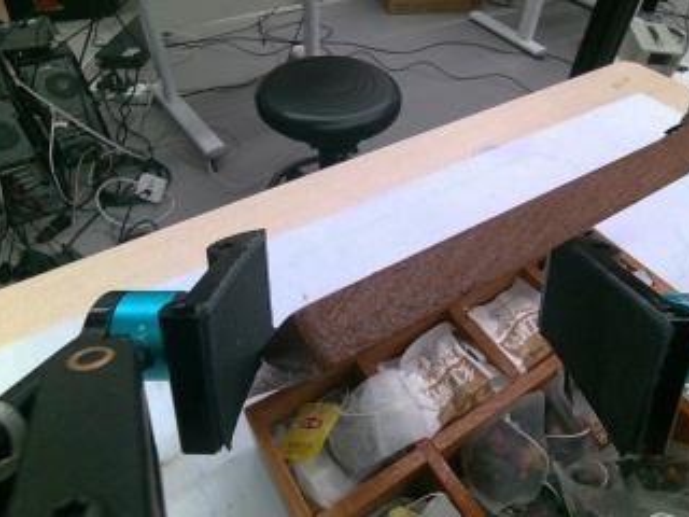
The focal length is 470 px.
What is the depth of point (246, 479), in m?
0.256
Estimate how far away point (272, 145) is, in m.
1.616
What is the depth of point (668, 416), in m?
0.076
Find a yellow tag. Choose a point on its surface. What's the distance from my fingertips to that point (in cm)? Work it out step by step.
Where the fingertips would meet: at (406, 289), depth ~ 11.4 cm
Yellow tag: at (317, 414), depth ~ 23.6 cm
Forward = object depth - fingertip depth = 23.6 - 11.4 = 12.2 cm
Right of the fingertips ~ -3.4 cm
Down from the fingertips ~ 7.1 cm
Straight-line distance = sqrt(forward**2 + right**2 + down**2) = sqrt(12.2**2 + (-3.4)**2 + 7.1**2) = 14.5 cm
